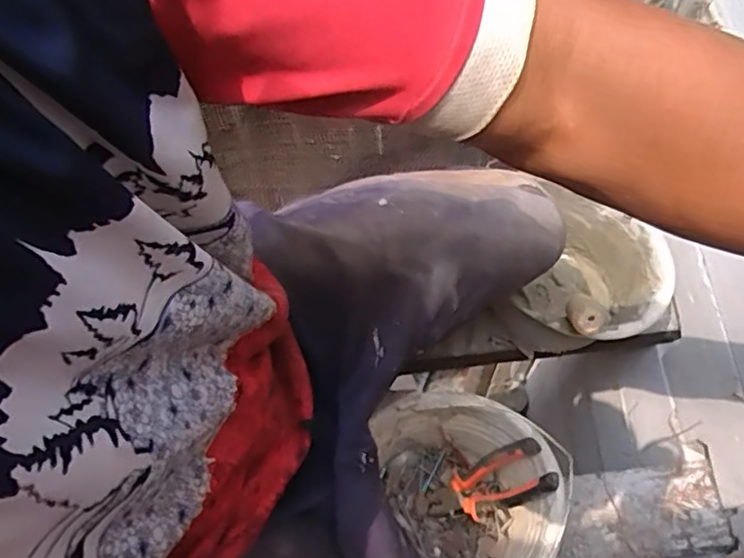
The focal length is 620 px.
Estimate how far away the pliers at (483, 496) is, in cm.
71.2
